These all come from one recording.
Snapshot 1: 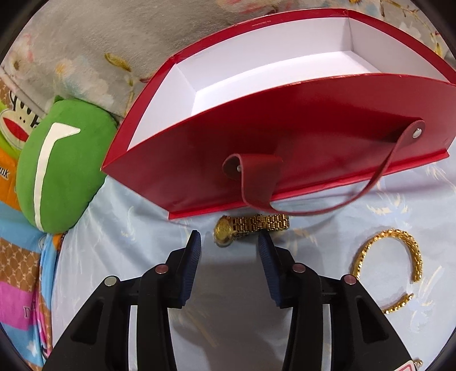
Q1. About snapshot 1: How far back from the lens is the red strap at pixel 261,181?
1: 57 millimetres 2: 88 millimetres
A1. 2

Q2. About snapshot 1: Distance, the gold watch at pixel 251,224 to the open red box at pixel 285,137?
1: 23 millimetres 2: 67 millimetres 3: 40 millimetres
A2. 2

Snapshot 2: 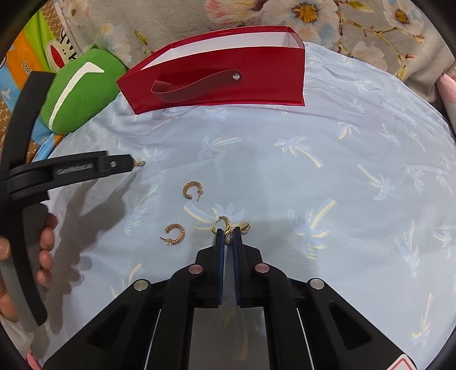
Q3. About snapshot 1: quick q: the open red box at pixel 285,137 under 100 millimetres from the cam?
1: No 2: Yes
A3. 2

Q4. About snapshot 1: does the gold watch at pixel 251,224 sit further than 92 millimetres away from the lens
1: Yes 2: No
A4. 1

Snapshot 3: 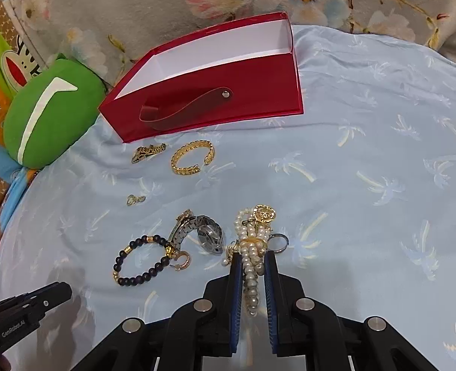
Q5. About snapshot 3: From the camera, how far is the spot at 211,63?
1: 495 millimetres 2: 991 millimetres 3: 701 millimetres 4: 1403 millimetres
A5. 1

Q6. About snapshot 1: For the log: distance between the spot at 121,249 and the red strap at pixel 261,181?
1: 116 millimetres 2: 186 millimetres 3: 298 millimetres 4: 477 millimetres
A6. 2

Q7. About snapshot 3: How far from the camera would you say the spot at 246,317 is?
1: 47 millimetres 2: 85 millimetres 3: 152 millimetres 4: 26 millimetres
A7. 3

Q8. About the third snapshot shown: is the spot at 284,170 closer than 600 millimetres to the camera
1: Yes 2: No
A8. 1

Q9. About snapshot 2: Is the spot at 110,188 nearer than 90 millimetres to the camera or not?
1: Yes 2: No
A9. 2

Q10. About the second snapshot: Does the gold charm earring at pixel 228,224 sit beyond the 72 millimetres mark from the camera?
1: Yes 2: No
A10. 1

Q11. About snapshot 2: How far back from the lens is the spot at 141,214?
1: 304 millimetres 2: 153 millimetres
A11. 2

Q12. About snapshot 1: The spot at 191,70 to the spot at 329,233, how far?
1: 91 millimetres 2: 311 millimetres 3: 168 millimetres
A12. 2

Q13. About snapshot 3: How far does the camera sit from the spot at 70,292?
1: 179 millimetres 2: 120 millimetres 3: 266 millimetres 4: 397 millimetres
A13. 1

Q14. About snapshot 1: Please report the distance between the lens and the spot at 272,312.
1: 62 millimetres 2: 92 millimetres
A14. 2

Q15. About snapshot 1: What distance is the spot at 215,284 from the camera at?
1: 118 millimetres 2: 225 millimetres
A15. 1

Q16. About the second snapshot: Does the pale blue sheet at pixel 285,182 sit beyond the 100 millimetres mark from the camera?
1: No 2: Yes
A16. 2

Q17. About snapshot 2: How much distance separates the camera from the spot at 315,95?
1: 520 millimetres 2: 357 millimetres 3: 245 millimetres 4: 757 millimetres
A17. 3

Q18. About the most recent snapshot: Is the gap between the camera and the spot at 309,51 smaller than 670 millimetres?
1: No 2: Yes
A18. 2

